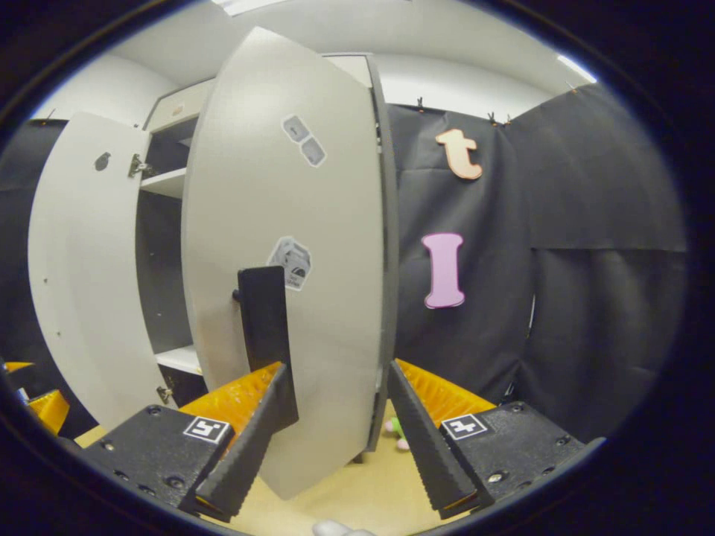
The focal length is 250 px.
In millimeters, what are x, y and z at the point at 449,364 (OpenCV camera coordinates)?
(418, 473, 914)

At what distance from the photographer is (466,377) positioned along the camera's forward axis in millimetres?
913

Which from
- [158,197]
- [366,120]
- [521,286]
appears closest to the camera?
[366,120]

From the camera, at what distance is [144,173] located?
32.2cm

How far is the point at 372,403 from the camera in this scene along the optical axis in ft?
1.182

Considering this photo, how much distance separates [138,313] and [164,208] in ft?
0.986

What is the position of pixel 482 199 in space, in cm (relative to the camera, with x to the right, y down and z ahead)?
(53.7, -32.4, 86.6)

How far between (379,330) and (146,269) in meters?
0.510

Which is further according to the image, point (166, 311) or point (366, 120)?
point (166, 311)

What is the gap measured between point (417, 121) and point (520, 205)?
0.628m

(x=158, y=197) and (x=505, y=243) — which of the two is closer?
(x=158, y=197)

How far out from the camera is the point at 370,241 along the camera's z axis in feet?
0.999

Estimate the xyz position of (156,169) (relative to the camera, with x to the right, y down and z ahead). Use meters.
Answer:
(-0.464, -0.277, 0.363)

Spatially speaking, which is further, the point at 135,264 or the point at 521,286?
the point at 521,286

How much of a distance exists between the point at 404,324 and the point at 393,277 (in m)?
0.652

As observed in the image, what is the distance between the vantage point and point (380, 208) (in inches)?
12.46

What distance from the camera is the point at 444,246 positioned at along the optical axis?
2.951 ft

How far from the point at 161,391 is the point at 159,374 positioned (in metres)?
0.051

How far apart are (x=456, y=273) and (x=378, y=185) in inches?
27.93

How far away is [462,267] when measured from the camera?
2.941ft

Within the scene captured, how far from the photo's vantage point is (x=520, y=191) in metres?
0.831

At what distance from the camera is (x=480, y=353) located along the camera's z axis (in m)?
0.903

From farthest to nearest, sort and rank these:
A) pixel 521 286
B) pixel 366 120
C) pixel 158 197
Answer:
1. pixel 521 286
2. pixel 158 197
3. pixel 366 120
